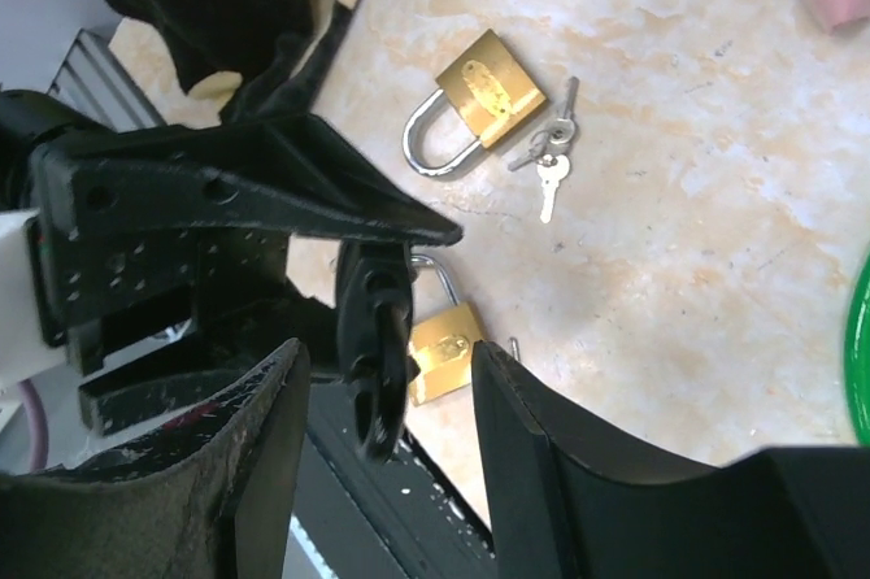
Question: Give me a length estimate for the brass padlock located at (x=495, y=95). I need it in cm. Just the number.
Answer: 10.0

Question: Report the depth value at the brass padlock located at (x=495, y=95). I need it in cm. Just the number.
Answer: 36.6

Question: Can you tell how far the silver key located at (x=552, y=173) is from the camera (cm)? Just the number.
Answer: 36.0

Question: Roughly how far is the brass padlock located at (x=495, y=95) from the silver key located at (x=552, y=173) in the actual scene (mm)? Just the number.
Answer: 63

